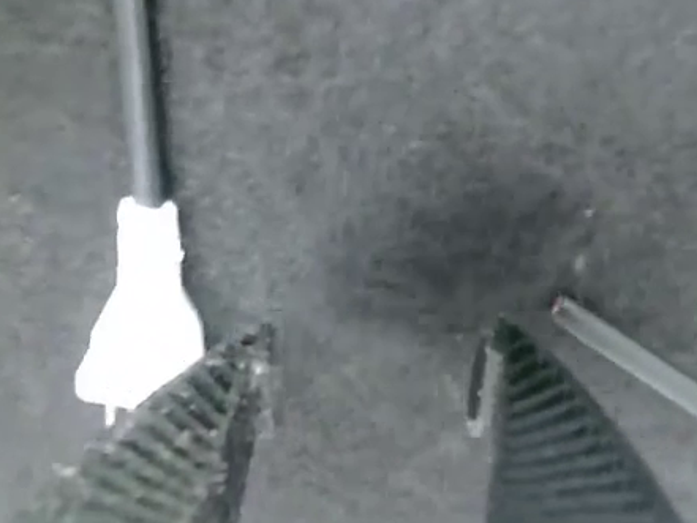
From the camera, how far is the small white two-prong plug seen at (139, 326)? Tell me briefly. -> Roughly 5.1 inches from the viewpoint.
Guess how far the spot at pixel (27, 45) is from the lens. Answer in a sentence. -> The spot at pixel (27, 45) sits about 4.1 inches away.
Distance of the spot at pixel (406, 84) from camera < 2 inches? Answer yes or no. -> No
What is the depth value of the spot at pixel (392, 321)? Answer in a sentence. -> The spot at pixel (392, 321) sits about 5.0 inches away.
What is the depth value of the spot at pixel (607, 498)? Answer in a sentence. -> Its depth is about 3.5 inches.
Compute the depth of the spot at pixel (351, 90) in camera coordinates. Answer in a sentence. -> Its depth is about 4.1 inches.
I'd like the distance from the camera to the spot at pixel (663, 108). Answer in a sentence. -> It's 4.0 inches away.
